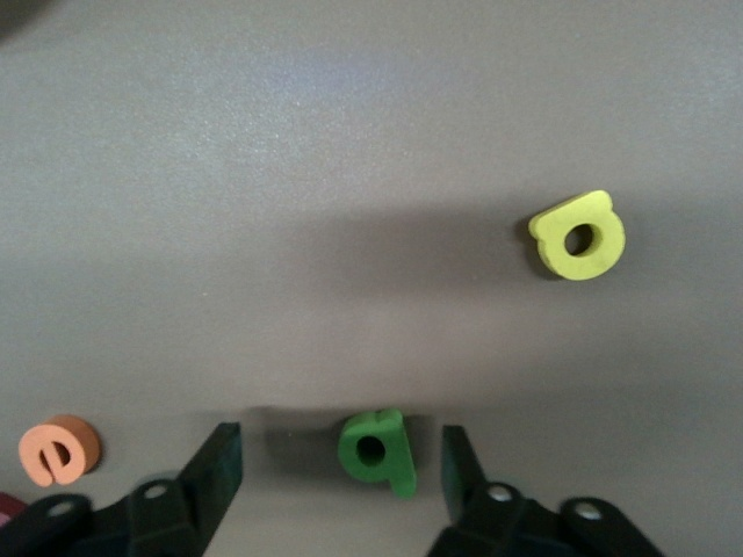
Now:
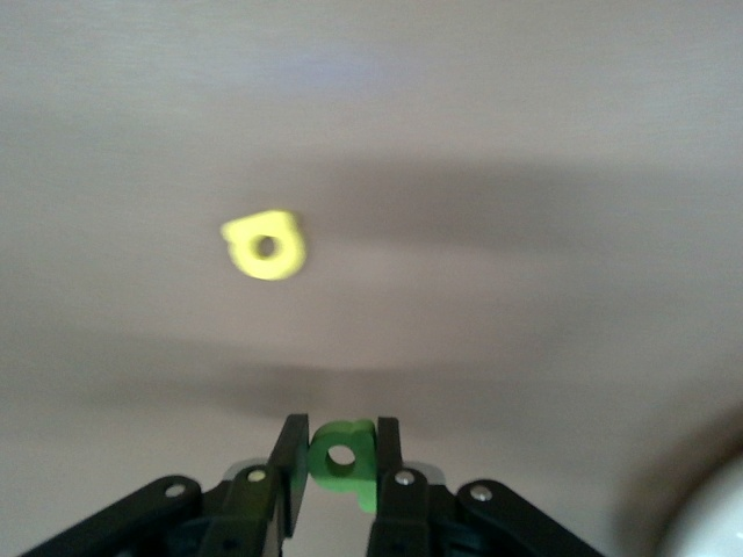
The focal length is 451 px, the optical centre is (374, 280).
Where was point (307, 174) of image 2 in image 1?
[615, 146]
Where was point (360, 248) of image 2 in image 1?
[687, 225]
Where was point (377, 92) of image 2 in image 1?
[696, 28]
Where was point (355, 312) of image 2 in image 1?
[686, 308]
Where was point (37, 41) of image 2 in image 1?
[307, 60]
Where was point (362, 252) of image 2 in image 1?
[690, 229]
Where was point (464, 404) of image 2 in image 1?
out of view
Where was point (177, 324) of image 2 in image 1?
[464, 359]
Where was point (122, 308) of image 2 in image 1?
[399, 349]
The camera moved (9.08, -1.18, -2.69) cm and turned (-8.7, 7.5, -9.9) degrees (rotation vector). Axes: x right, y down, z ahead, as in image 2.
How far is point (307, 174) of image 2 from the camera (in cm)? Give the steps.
Same point in image 1: (615, 146)
Lens distortion: small
Corrected for the turn = (615, 146) rotated by (8.7, -7.5, 9.9) degrees = (578, 118)
Disparity in x = 578 - 307 = 271 px
Pixels from centre = 578 - 374 = 204 px
Depth = (focal length · move right - pixels from centre · move ahead) / disparity = (451 · 9.08 - 204 · (-2.69)) / 271 = (4095.08 - (-548.76)) / 271 = 4643.84 / 271 = 17.1 cm
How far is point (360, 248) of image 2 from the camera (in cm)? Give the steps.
Same point in image 1: (687, 225)
Lens distortion: small
Corrected for the turn = (687, 225) rotated by (8.7, -7.5, 9.9) degrees = (622, 208)
Disparity in x = 622 - 360 = 262 px
Pixels from centre = 622 - 374 = 248 px
Depth = (focal length · move right - pixels from centre · move ahead) / disparity = (451 · 9.08 - 248 · (-2.69)) / 262 = (4095.08 - (-667.12)) / 262 = 4762.2 / 262 = 18.2 cm
